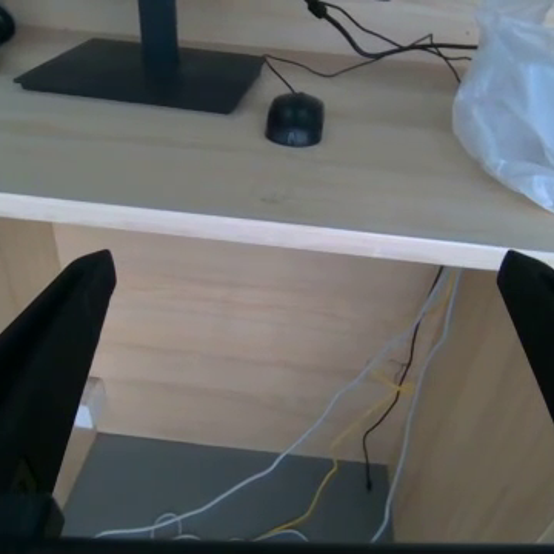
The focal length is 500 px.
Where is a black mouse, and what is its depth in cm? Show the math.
Position in the image: (296, 116)
Edge pixels: (267, 115), (322, 123)
Apparent span = √((322 - 267)² + (123 - 115)²) = 56 px
Actual span ≈ 4.8 cm
Distance = focal length × actual span / apparent span = 500 × 4.8 / 56 = 42.9 cm
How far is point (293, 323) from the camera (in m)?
0.97
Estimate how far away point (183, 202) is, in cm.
33.2
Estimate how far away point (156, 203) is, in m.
0.33
